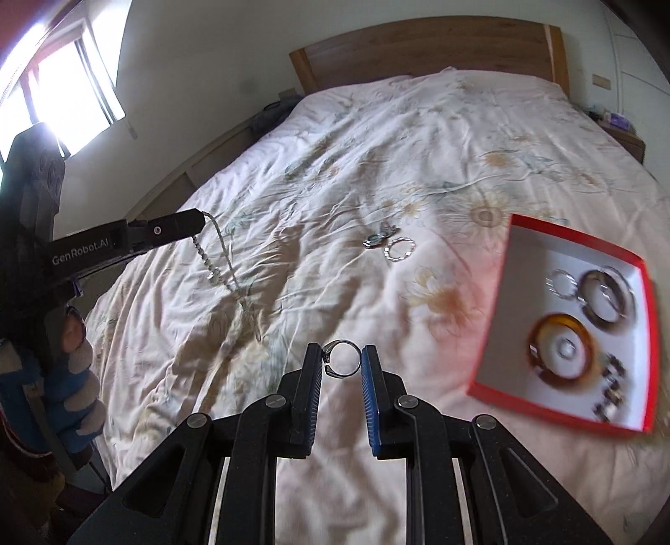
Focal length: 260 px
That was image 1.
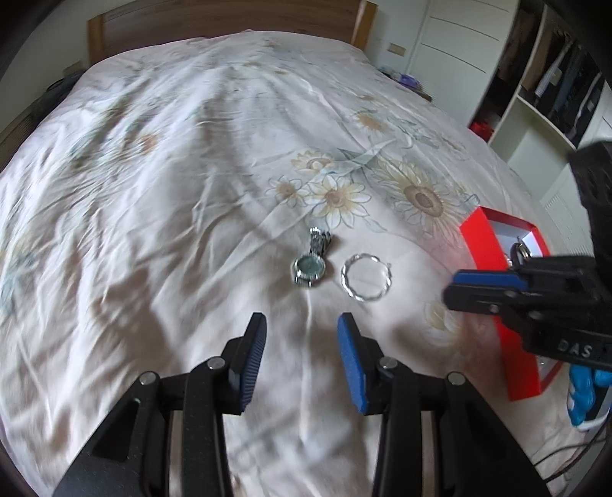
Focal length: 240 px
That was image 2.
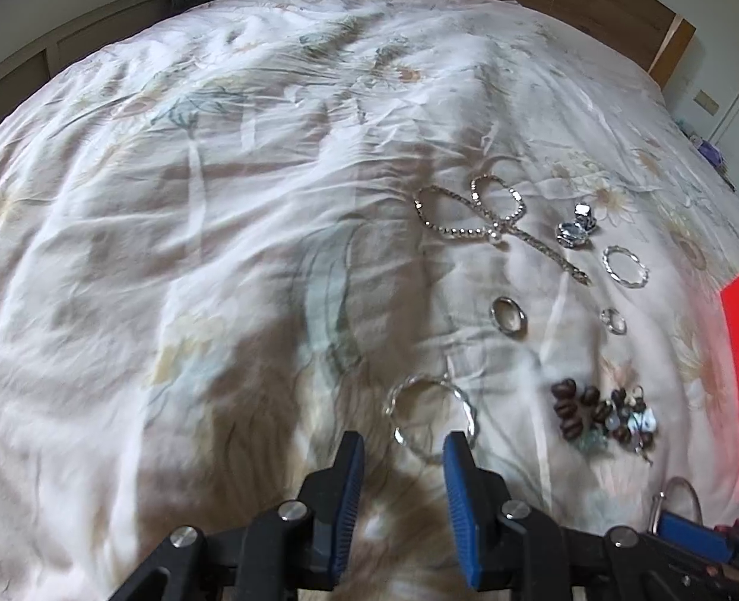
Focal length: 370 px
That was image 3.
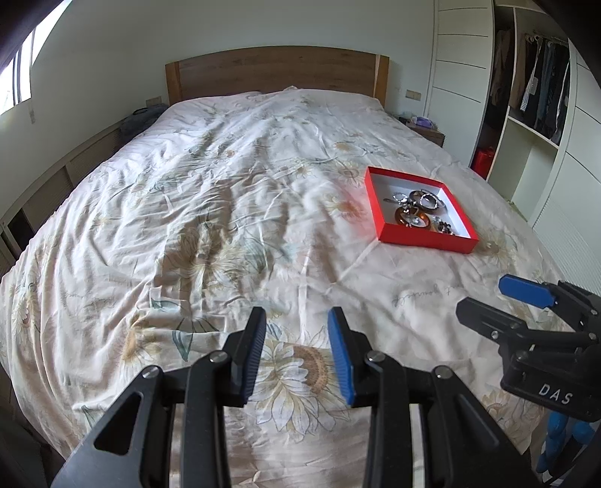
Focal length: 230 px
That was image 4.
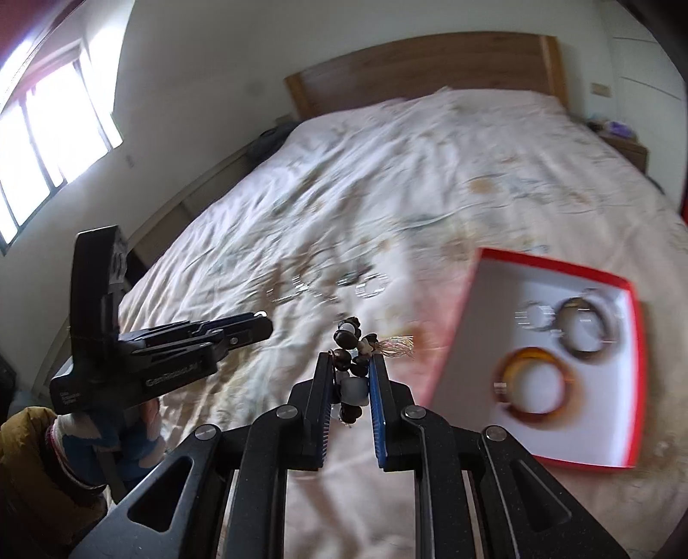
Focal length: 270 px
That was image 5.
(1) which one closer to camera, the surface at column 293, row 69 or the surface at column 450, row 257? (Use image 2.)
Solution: the surface at column 450, row 257
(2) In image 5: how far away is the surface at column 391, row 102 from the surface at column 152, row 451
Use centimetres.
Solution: 159.4cm
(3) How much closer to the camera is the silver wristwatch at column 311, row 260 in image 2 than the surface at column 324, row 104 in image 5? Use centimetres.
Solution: 134.3cm
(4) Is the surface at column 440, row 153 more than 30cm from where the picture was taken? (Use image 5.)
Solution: yes
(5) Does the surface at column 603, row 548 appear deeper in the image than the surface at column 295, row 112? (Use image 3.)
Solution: no
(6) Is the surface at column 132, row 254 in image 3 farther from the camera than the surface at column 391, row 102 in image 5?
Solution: no
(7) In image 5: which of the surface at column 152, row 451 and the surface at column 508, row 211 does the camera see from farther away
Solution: the surface at column 508, row 211
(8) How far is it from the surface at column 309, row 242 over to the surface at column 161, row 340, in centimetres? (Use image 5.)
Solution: 31.3cm
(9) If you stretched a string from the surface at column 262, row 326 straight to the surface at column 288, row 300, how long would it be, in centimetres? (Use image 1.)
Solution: 4.8cm
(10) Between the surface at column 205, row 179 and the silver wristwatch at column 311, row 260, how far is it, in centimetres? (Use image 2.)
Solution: 11.6cm
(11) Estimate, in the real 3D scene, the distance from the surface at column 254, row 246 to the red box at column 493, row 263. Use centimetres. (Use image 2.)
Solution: 22.3cm
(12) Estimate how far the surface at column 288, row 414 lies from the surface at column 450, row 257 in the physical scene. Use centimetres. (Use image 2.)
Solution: 19.8cm
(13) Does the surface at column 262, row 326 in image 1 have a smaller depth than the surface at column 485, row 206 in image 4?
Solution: yes
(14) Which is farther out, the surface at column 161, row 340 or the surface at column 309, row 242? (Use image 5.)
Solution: the surface at column 309, row 242
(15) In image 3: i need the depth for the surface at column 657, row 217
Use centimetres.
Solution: 27.8cm
